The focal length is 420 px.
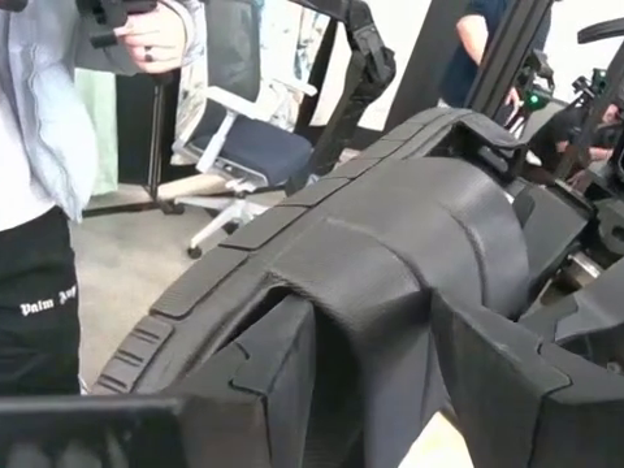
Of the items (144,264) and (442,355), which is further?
(144,264)

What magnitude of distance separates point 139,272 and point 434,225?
1.950 metres

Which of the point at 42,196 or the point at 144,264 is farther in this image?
the point at 144,264

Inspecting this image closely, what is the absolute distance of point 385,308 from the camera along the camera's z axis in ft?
0.342

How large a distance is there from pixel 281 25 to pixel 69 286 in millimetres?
2074

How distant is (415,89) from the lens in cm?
335.7

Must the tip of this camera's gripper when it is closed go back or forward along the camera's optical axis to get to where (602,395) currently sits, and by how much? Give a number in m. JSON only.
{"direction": "back", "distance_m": 0.055}

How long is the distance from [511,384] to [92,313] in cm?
181.0

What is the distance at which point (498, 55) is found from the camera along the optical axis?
46.5 cm

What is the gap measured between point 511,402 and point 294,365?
0.122 ft

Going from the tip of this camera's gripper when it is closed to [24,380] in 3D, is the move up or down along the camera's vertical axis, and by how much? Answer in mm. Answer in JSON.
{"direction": "down", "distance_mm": 188}

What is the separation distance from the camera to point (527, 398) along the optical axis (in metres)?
0.060

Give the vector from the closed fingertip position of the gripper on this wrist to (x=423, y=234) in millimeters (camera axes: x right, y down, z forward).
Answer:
(13, -18, 14)

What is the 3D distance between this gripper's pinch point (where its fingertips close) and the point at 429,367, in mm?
31

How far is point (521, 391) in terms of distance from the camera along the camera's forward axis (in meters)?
0.062

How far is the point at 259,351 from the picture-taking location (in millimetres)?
72

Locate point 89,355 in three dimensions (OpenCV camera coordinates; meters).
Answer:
(-0.749, 0.410, 1.485)

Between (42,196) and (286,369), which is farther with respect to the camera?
(42,196)

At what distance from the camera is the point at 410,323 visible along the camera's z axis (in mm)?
111

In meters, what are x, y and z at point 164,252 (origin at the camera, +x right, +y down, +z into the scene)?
(-0.692, 0.088, 2.059)

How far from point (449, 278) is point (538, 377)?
0.060 m

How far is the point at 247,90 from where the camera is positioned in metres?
2.323

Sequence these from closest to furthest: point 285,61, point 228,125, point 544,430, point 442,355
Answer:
point 544,430 → point 442,355 → point 228,125 → point 285,61

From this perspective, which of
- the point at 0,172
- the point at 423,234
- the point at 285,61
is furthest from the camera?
the point at 285,61

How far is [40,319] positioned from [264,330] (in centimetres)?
65.8

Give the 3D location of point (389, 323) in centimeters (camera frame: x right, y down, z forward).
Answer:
(2.0, 2.2, 10.5)

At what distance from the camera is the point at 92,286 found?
1.758 metres
